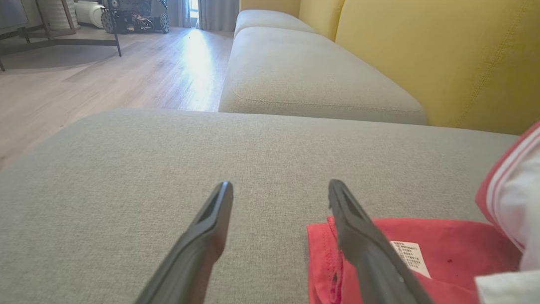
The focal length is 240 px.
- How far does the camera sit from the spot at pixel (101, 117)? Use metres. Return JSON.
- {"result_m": 0.40}
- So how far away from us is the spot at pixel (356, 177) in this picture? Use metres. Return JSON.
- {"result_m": 0.28}
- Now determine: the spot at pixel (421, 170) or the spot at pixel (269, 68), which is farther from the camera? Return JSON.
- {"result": "spot at pixel (269, 68)"}
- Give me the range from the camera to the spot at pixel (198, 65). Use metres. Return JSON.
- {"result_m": 1.98}
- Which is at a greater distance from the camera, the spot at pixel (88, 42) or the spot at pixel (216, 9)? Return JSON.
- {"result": "spot at pixel (216, 9)"}
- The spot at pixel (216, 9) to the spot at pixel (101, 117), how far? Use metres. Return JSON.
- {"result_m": 3.48}
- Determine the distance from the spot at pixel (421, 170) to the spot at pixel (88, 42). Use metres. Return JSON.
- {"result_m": 2.45}
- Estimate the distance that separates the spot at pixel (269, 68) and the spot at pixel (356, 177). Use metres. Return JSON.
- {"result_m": 0.53}
